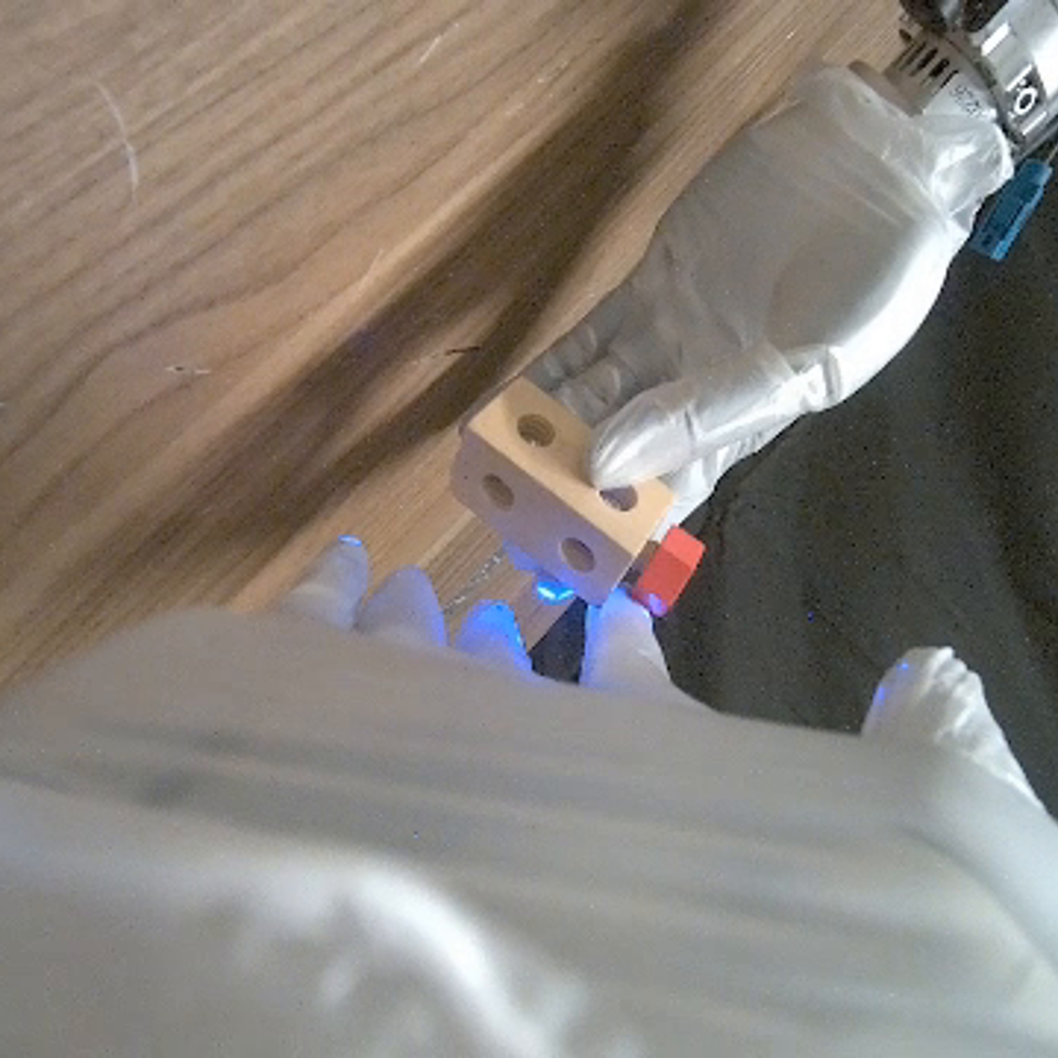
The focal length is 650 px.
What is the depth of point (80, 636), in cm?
21.3
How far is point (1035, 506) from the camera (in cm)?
74.3
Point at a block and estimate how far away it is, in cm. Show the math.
Pixel: (583, 527)
Edges: (470, 423), (637, 553)
Apparent size = sqrt((637 - 470)**2 + (553 - 423)**2) = 212 px
True size ~ 6.6 cm
Distance = focal length * true size / apparent size = 650 * 6.6 / 212 = 20.2 cm
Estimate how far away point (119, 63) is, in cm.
13.0
